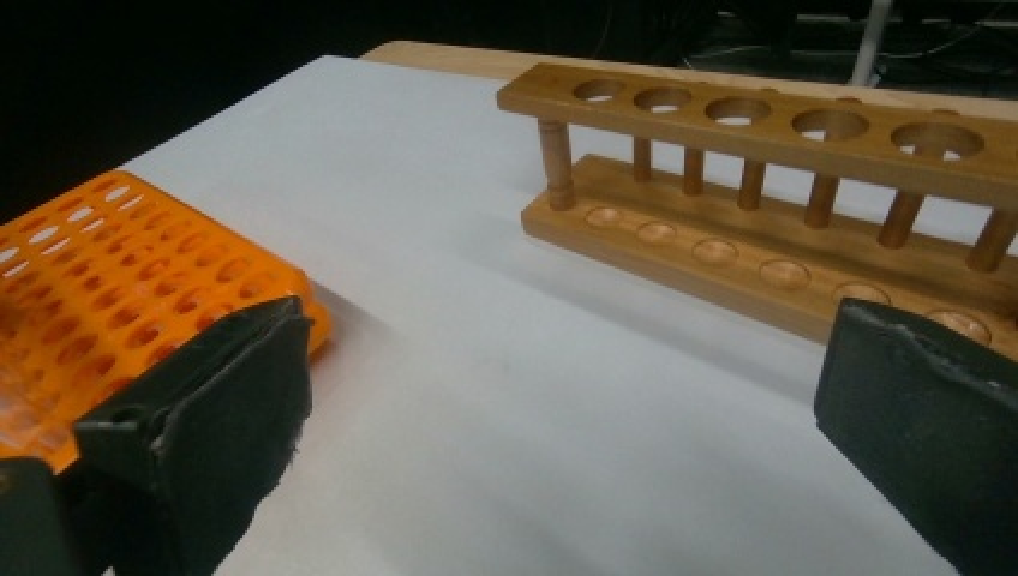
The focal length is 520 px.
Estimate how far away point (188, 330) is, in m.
0.220
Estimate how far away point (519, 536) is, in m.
0.181
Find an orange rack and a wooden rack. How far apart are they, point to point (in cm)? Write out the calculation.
Orange rack: at (126, 270), depth ≈ 26.3 cm
Wooden rack: at (771, 258), depth ≈ 23.0 cm
Difference in the image plane ≈ 31.1 cm
Depth difference = 26.3 − 23.0 = 3.3 cm
Distance = √(difference in the image plane² + depth difference²) = √(31.1² + 3.3²) = 31.3 cm
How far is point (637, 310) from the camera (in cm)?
24.3
